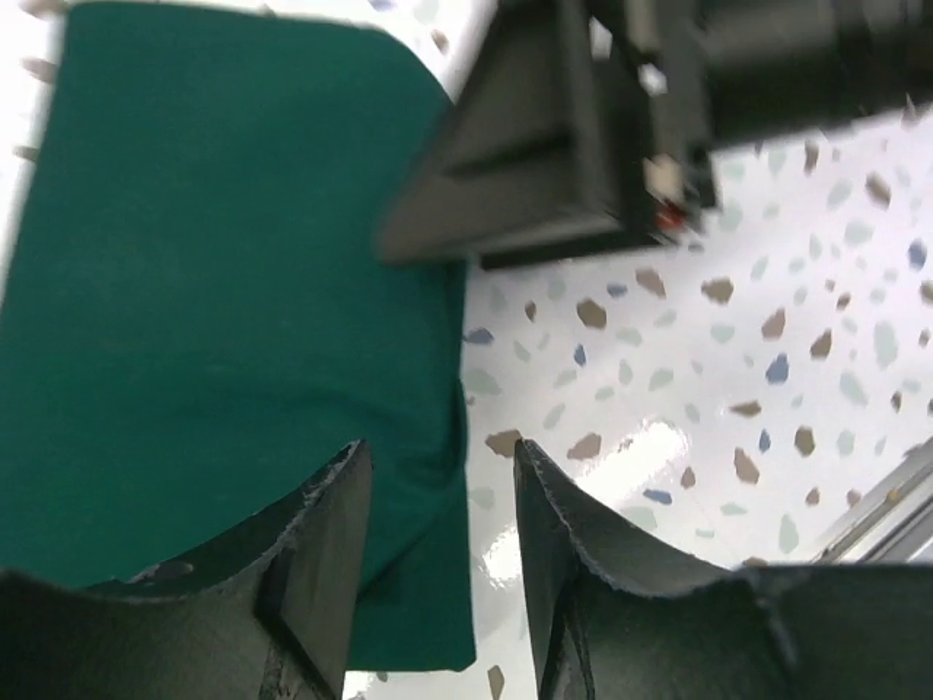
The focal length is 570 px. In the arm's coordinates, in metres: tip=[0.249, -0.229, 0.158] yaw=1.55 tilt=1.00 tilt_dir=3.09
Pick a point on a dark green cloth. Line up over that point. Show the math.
Dark green cloth: pixel (209, 331)
Going straight down, the gripper lands at: (439, 447)
Error right in the image ≈ -0.092 m
Error up in the image ≈ 0.045 m
Image right, in the arm's axes = (cos(yaw), sin(yaw)) = (cos(1.55), sin(1.55)) = (0.021, 1.000)
Image up, in the arm's axes = (-sin(yaw), cos(yaw)) = (-1.000, 0.021)
Move = error right × image right + error up × image up = -0.092 × (0.021, 1.000) + 0.045 × (-1.000, 0.021) = (-0.047, -0.091) m
New position = tip + move = (0.249, -0.229) + (-0.047, -0.091) = (0.202, -0.320) m
Distance to move = √((-0.047)² + (-0.091)²) = 0.102 m
Lined up to begin with (within 0.02 m)? 0.102 ≥ 0.02, so no
